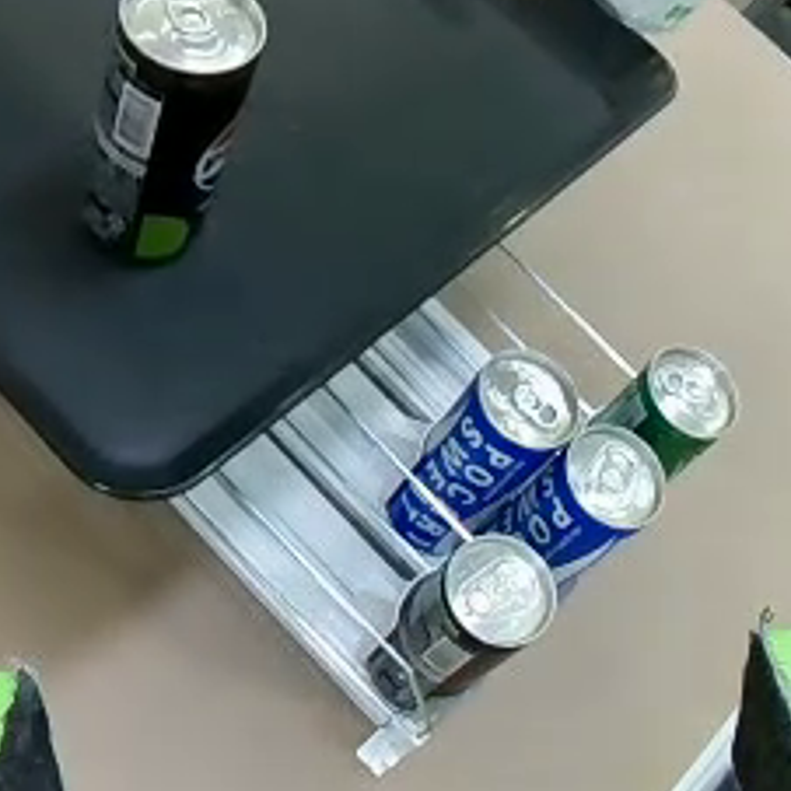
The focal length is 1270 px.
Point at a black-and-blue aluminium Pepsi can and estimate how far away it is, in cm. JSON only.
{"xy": [593, 498], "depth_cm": 55.8}
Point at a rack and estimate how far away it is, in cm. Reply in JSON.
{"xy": [288, 516], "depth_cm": 66.1}
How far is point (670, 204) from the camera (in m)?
0.88
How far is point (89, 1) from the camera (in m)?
0.62
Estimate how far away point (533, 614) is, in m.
0.54
